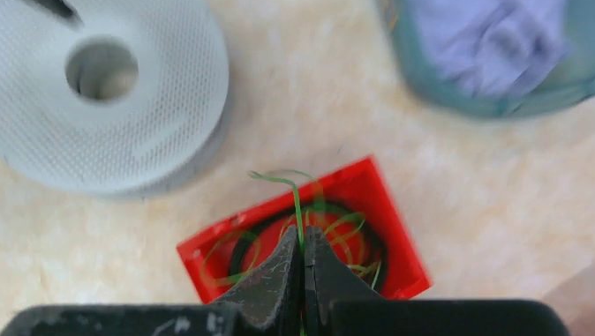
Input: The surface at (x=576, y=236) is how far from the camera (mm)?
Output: It's 413 mm away.
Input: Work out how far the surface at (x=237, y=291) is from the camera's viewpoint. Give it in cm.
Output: I'd estimate 8.3 cm.
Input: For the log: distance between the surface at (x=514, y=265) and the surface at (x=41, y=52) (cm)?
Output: They're about 48.8 cm apart.
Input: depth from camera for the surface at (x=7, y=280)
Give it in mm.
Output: Somewhere near 339 mm.
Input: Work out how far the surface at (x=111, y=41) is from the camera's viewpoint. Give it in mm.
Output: 322 mm, roughly.
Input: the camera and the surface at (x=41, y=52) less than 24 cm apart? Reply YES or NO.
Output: NO
